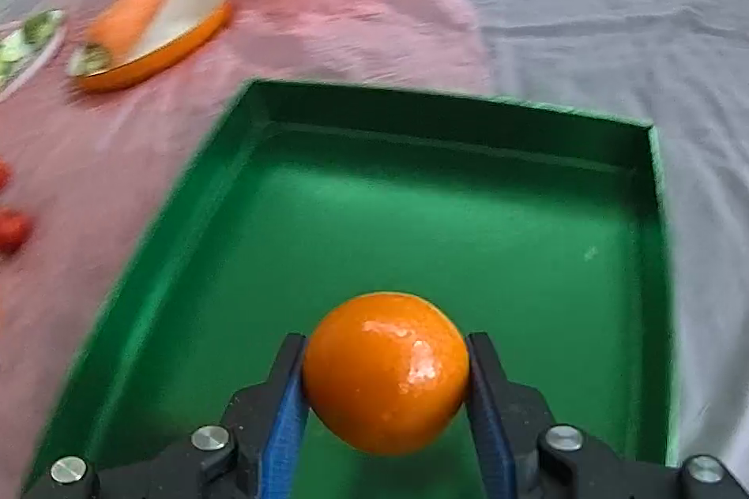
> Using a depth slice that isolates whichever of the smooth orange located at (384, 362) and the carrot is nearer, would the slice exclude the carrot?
yes
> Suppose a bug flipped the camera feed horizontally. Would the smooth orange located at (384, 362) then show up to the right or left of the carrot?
left
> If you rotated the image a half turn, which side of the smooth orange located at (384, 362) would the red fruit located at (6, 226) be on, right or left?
right
